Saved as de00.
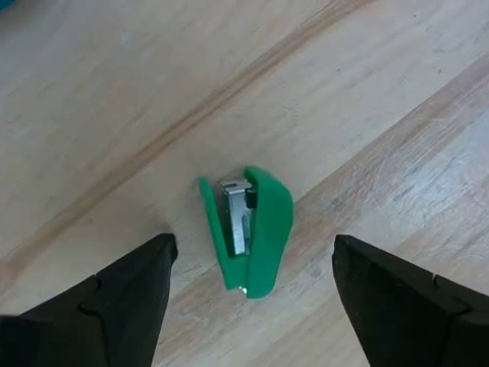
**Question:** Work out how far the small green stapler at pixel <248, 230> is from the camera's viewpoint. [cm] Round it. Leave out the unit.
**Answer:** 10

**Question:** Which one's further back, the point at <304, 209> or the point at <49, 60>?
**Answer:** point at <304, 209>

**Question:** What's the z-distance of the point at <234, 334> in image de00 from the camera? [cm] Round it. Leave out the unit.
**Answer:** 12

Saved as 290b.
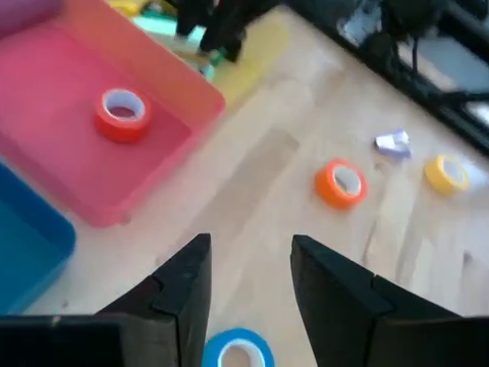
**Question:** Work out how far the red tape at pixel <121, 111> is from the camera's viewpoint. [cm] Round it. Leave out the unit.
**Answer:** 37

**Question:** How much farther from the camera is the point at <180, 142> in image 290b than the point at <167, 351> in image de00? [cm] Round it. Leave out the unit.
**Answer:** 28

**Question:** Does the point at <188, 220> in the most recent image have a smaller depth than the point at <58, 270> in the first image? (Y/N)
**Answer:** N.

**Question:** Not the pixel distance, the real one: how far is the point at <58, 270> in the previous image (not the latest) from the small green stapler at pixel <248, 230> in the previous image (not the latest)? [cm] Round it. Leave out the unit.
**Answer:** 6

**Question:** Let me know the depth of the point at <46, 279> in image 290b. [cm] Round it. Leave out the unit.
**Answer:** 22

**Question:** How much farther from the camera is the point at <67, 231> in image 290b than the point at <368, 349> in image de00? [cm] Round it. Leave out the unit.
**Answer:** 15

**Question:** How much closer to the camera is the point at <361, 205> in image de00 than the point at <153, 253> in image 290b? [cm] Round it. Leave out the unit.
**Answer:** 20

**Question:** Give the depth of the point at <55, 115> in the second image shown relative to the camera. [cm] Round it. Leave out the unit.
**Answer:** 34

